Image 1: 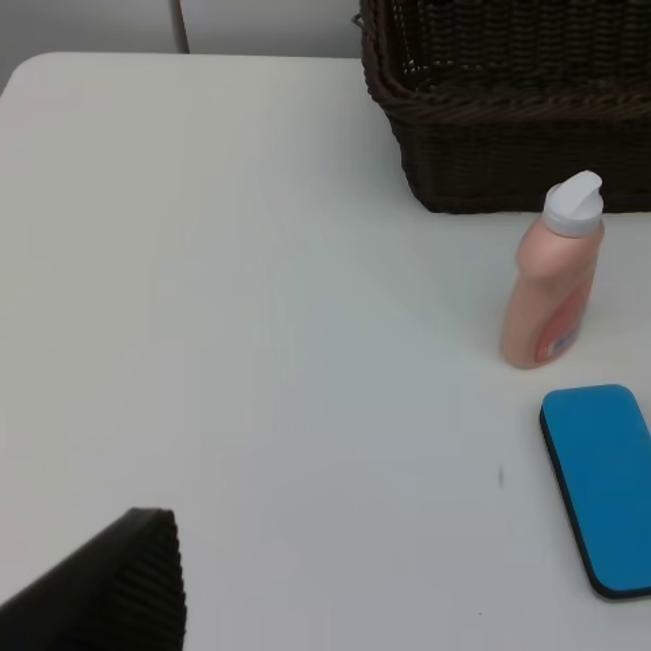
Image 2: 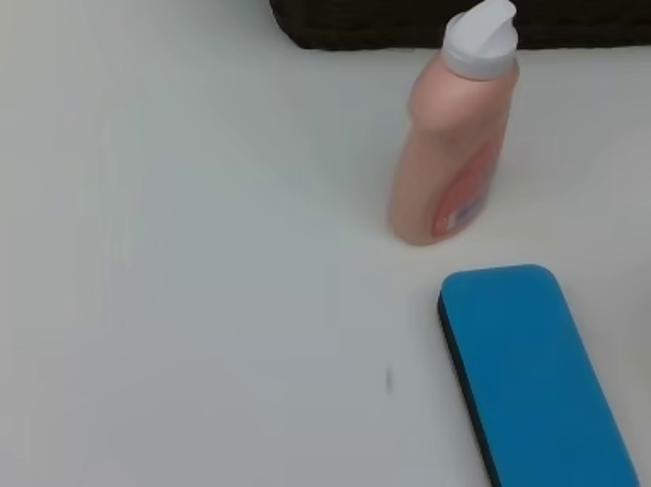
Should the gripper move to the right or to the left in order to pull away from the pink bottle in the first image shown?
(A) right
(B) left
B
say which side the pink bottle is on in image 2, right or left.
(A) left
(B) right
B
